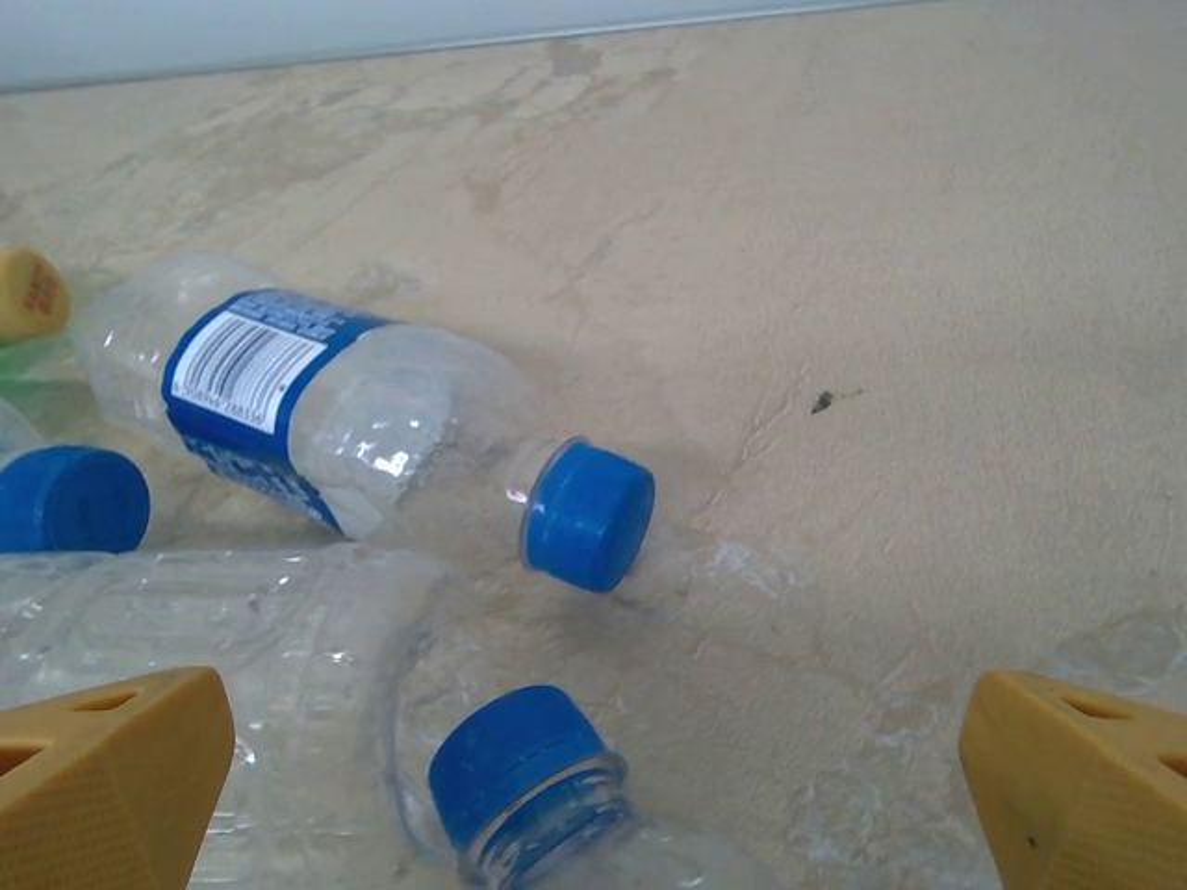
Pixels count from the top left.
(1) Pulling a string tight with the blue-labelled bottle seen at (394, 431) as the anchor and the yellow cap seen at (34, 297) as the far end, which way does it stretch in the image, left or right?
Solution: left
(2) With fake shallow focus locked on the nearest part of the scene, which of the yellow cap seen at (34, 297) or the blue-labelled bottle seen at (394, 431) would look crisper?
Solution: the blue-labelled bottle
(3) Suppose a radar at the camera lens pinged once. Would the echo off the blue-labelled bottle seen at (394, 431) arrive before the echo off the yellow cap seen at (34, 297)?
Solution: yes
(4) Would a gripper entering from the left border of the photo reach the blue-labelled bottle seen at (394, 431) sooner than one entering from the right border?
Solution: yes
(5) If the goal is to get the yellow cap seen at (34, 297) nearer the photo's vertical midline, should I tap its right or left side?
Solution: left
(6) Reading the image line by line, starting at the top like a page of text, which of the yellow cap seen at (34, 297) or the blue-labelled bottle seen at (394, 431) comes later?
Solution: the blue-labelled bottle
